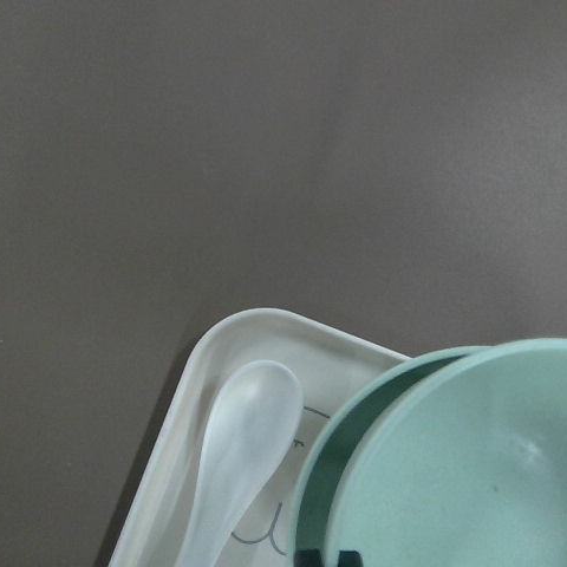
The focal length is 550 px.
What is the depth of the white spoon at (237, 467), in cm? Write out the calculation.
True size ≈ 3.0 cm
Opposite edges: (201, 456), (270, 478)
Size in pixels = sqrt((270 - 201)^2 + (478 - 456)^2) = 72 px
Depth = focal length * true size / size in pixels = 550 * 3.0 / 72 = 22.9 cm
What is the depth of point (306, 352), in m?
0.242
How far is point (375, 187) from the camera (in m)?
0.255
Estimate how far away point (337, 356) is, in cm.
24.3
